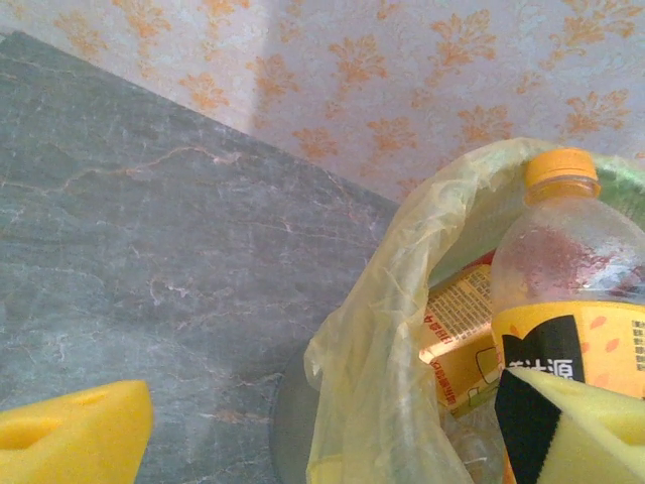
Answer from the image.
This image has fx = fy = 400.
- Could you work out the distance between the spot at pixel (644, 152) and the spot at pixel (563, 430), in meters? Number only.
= 0.429
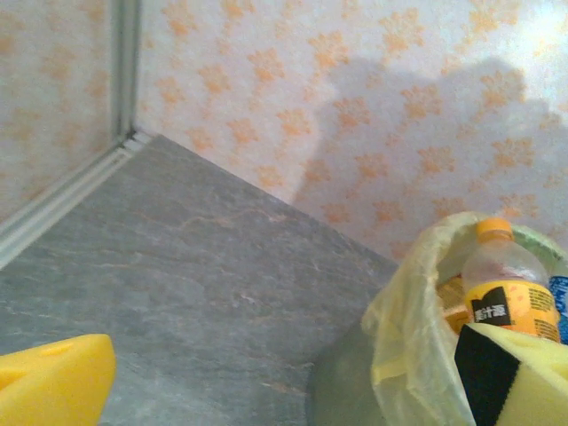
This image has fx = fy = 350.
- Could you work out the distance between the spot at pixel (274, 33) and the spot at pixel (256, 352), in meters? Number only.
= 0.436
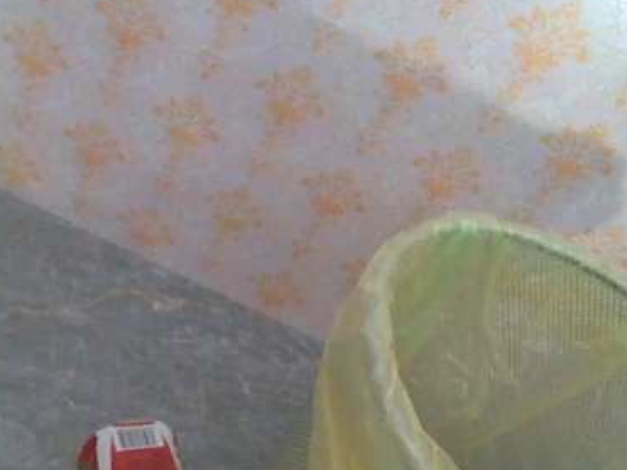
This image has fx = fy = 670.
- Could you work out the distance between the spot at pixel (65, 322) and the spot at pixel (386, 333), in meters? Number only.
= 0.372
